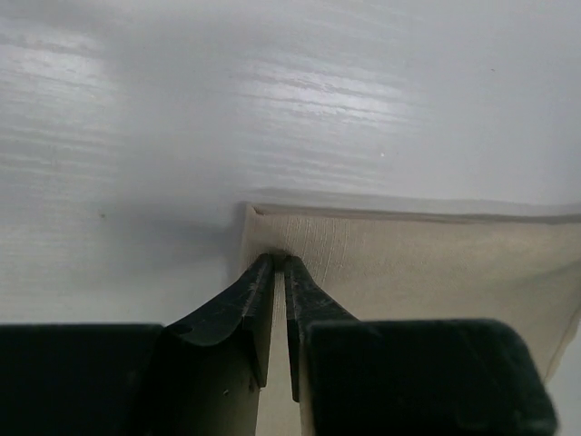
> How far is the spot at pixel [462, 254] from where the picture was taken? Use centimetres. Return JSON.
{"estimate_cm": 19.4}
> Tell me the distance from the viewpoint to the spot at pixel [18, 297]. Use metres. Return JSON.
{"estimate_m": 0.137}
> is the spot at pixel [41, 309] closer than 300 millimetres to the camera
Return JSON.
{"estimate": true}
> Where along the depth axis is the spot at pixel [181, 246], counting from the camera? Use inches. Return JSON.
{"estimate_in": 5.9}
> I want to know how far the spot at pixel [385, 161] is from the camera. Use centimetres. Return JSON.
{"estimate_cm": 16.8}
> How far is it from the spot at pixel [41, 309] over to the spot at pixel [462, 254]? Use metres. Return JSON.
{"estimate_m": 0.202}
